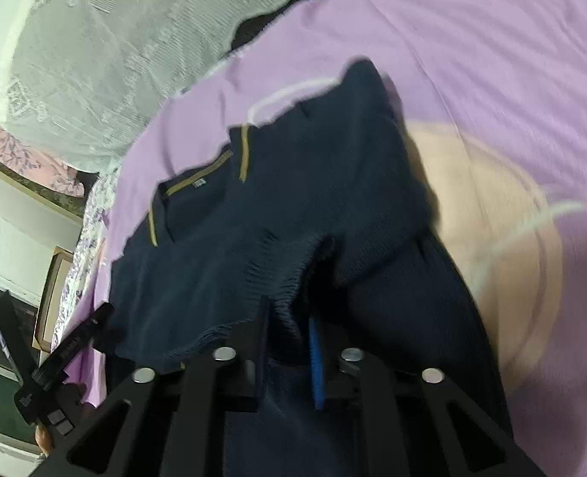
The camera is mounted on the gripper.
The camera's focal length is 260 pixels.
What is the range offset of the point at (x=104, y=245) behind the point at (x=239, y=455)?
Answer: 13.3in
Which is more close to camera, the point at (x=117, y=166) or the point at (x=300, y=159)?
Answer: the point at (x=300, y=159)
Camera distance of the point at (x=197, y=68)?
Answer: 18.7in
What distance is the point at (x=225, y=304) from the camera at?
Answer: 5.8in
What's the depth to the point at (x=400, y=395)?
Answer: 2.5in
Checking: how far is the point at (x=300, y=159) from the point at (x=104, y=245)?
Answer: 19.0in
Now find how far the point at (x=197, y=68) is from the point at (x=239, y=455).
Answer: 25.6in
